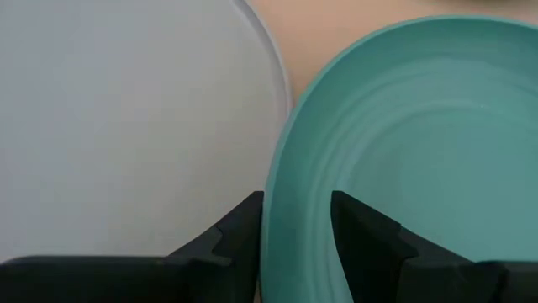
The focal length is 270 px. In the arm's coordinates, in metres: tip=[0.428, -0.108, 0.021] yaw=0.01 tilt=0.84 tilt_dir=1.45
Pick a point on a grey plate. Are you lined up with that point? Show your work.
Grey plate: at (127, 126)
Where the gripper would land if lowered vertically: (292, 207)
Gap right in the image ≈ -0.081 m
Gap up in the image ≈ 0.040 m
Image right, in the arm's axes = (cos(yaw), sin(yaw)) = (cos(0.01), sin(0.01)) = (1.000, 0.010)
Image up, in the arm's axes = (-sin(yaw), cos(yaw)) = (-0.010, 1.000)
Move = gap right · image right + gap up · image up = -0.081 · (1.000, 0.010) + 0.040 · (-0.010, 1.000) = (-0.081, 0.039) m
Target = tip + move = (0.428, -0.108) + (-0.081, 0.039) = (0.347, -0.069) m
Distance to move = √((-0.081)² + 0.039²) = 0.090 m
Lined up (within 0.02 m)? 0.090 ≥ 0.02, so no
